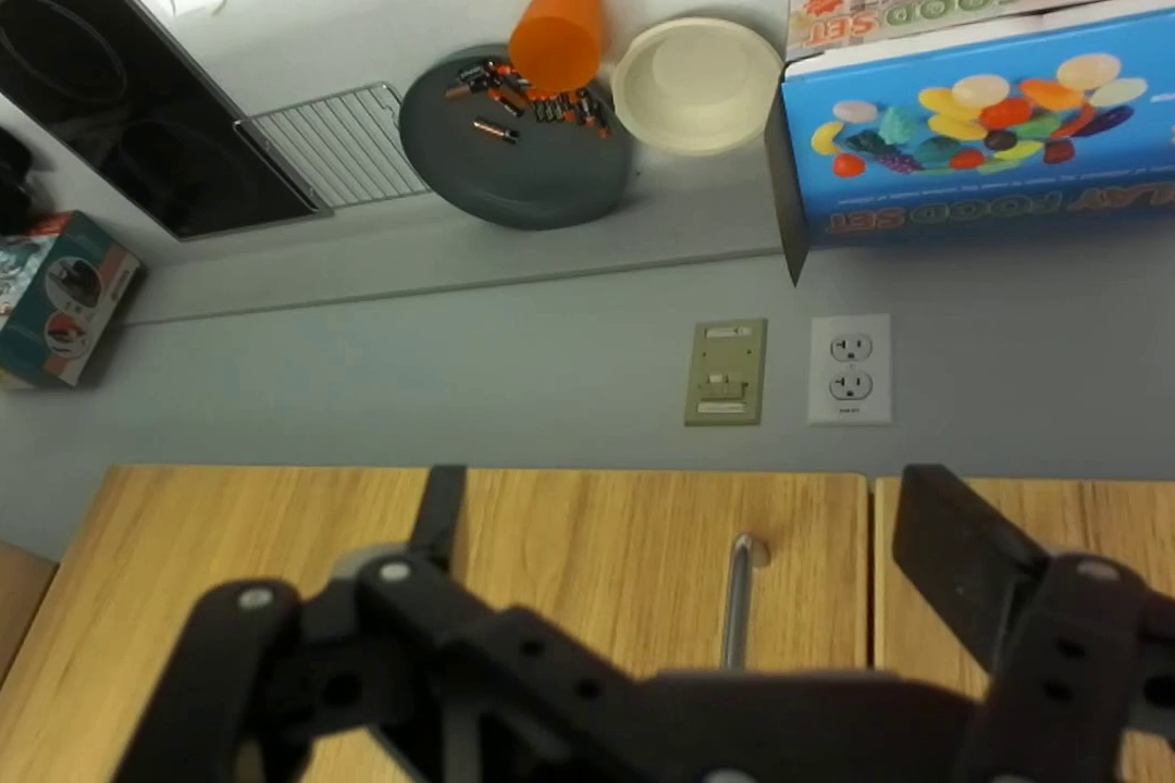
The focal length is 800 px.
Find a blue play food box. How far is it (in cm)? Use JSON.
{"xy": [1034, 126], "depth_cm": 53.4}
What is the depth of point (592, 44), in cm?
66.5
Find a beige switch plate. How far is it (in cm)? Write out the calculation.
Pixel: (729, 340)
Edge pixels: (690, 369), (762, 375)
Apparent span = sqrt((762 - 690)^2 + (375 - 369)^2) = 72 px
Actual span ≈ 6.9 cm
Distance from the camera = focal length * actual span / apparent span = 800 * 6.9 / 72 = 76.7 cm
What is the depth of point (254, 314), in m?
1.150
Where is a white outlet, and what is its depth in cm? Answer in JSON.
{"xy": [850, 338], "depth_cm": 72.3}
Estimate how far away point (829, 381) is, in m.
0.712
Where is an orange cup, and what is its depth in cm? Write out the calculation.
Pixel: (555, 41)
Edge pixels: (509, 46), (601, 46)
Apparent span = 601 - 509 = 92 px
Actual span ≈ 7.8 cm
Distance from the camera = focal length * actual span / apparent span = 800 * 7.8 / 92 = 67.8 cm
